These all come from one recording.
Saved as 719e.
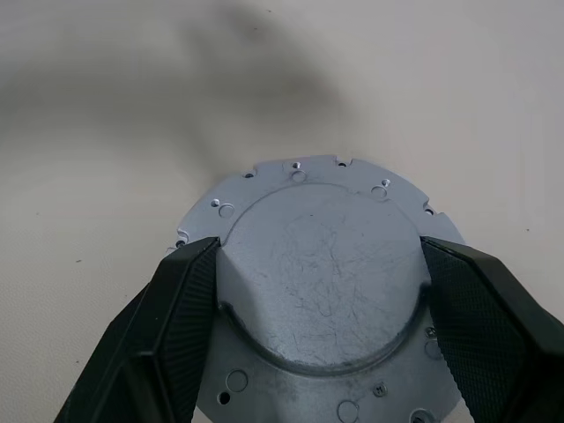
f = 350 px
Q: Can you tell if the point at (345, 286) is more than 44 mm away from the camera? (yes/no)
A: Yes.
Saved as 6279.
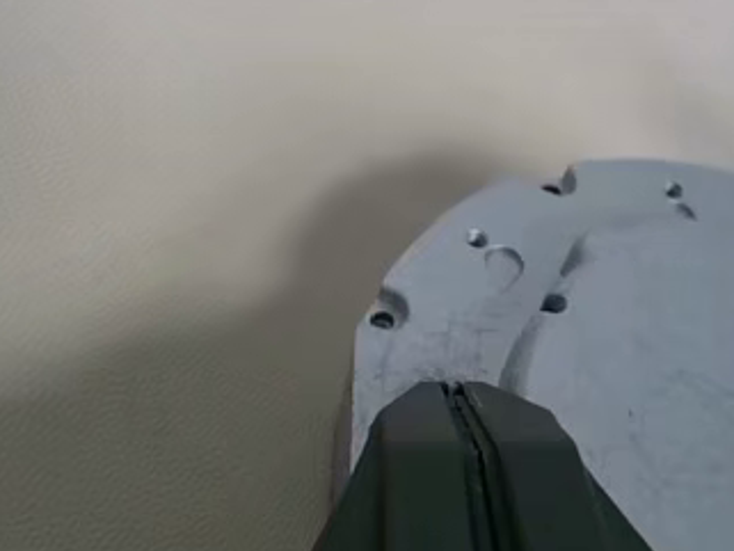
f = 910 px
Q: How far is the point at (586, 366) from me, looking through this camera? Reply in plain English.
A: About 107 mm from the camera.
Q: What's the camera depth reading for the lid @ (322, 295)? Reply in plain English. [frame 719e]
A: The lid @ (322, 295) sits about 90 mm away.
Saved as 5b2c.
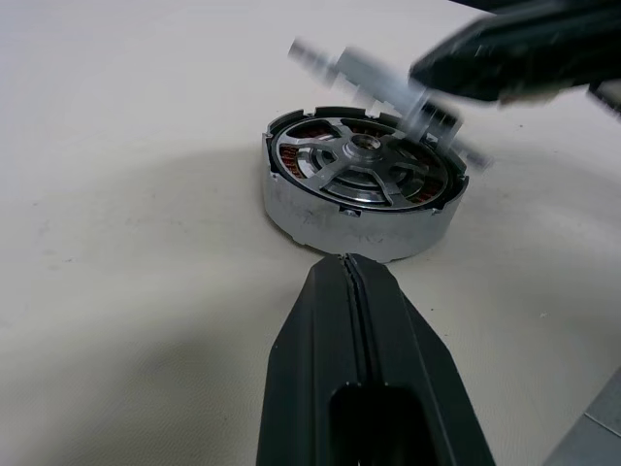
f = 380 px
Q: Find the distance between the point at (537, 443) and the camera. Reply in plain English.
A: About 117 mm.
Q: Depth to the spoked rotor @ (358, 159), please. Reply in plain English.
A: Its depth is about 163 mm.
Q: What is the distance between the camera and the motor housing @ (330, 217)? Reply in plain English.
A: It's 144 mm away.
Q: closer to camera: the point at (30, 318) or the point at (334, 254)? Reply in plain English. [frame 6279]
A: The point at (30, 318) is closer to the camera.
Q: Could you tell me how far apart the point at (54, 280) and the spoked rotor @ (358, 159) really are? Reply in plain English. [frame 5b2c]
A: About 122 mm.
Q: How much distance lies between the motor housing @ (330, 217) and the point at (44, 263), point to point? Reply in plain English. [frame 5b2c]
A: The distance is about 103 mm.
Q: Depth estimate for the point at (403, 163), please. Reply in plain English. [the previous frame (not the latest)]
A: Around 163 mm.
